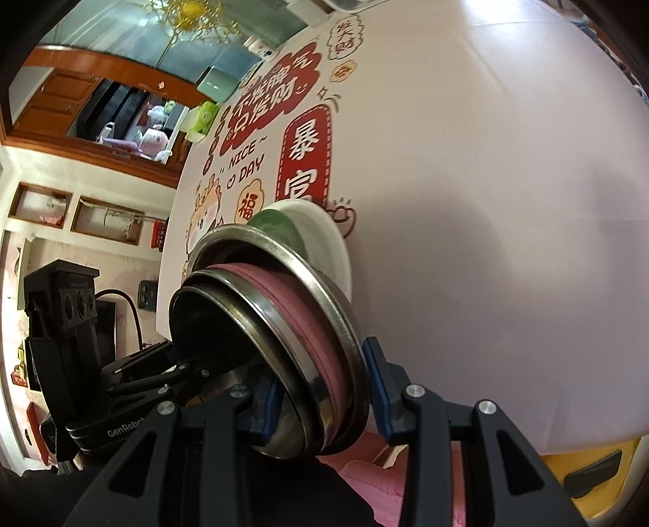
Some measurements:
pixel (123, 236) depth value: 56.2 inches.
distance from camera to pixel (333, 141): 10.5 inches.
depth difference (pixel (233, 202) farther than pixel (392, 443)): 13.4 inches.
